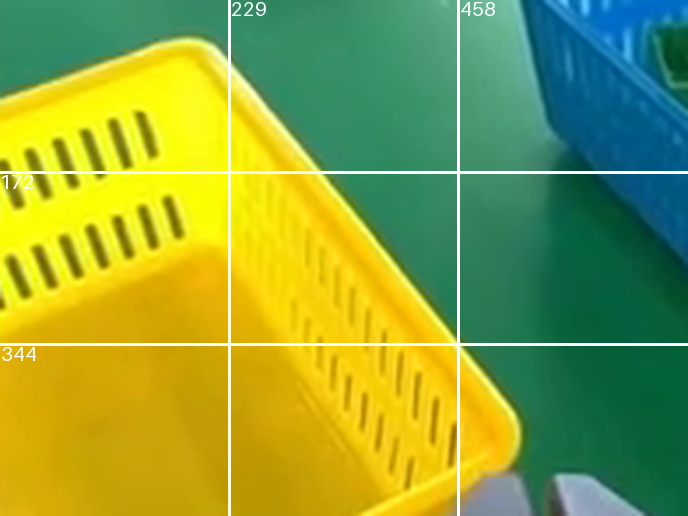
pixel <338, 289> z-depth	9.7in.
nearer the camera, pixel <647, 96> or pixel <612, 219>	Pixel <647, 96>.
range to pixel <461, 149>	13.4in.
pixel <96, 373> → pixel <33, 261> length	1.3in.
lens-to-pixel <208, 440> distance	10.6in.
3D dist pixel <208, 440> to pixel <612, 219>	4.9in.
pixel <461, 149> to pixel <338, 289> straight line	4.3in.
